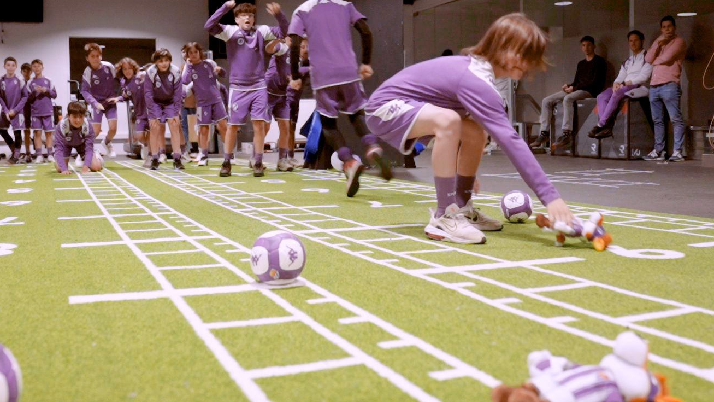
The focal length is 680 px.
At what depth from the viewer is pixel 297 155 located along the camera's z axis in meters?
14.3

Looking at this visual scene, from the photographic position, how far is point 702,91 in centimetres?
1023

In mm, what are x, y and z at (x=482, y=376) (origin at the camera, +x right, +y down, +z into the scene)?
(257, 360, 1421)

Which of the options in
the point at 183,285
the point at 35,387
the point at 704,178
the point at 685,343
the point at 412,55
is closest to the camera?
the point at 35,387

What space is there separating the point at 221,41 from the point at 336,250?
15.2 meters

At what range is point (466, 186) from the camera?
353 centimetres

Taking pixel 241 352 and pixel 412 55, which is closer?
pixel 241 352

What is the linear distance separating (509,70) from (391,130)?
24.5 inches

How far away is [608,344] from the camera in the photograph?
1.64 m

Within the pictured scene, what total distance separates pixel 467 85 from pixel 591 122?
916 centimetres

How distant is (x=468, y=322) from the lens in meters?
1.80

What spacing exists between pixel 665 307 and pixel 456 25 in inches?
556

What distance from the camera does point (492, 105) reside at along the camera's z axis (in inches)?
115

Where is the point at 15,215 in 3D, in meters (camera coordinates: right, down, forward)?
(-2.12, 0.09, 4.10)

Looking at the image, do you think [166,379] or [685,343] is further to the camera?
[685,343]

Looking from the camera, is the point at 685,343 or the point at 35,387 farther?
the point at 685,343

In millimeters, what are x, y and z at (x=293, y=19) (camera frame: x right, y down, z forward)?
(-532, -1502, 5535)

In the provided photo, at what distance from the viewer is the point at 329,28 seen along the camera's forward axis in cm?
532

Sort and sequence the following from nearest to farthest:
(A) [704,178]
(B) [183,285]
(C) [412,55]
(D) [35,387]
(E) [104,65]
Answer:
1. (D) [35,387]
2. (B) [183,285]
3. (A) [704,178]
4. (E) [104,65]
5. (C) [412,55]

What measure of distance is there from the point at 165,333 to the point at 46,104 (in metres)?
10.7

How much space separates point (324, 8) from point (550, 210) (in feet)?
10.5

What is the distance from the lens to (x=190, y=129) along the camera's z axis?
13.7 m

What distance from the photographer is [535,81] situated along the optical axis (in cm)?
1339
